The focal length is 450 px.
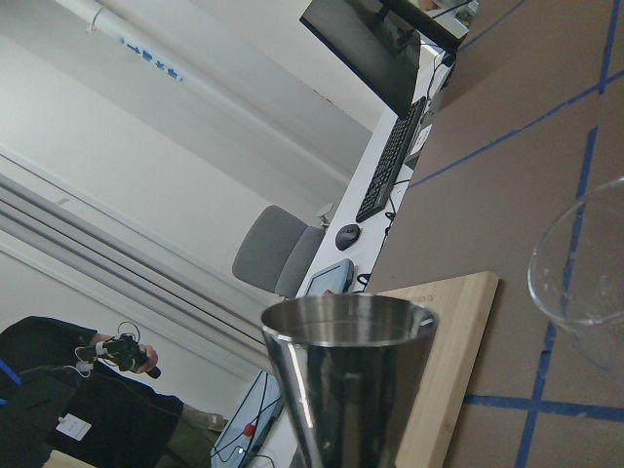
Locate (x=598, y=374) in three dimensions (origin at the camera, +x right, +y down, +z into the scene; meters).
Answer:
(0.224, 0.109, 0.354)

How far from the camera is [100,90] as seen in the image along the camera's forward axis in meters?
2.685

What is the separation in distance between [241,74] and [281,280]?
1214 millimetres

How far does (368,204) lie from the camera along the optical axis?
1325mm

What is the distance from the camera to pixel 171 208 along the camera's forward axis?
268.1 cm

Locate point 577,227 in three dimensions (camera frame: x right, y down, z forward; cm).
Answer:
(11.2, -0.4, 19.2)

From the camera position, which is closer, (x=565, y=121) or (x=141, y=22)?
(x=565, y=121)

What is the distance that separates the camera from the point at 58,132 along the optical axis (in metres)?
2.531

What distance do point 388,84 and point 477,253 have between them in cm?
60.6

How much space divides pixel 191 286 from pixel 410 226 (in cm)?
38.4

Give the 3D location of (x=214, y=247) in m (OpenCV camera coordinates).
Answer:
(-0.592, 0.063, 2.725)

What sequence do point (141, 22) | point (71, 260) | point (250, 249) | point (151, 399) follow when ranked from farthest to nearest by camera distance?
point (141, 22) → point (250, 249) → point (151, 399) → point (71, 260)

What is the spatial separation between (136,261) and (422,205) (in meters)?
0.479

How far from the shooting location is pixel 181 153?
2.794 meters

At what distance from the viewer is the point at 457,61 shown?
3.469 feet

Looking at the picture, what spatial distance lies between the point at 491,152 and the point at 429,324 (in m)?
0.557

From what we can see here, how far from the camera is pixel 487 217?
0.603 m

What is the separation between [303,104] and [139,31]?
99.2cm

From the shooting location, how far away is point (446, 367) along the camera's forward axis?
0.486m

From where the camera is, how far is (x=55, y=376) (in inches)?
43.40

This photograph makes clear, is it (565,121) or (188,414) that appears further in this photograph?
(188,414)

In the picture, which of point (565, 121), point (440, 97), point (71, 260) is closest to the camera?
point (565, 121)

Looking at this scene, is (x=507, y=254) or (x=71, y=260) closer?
(x=507, y=254)
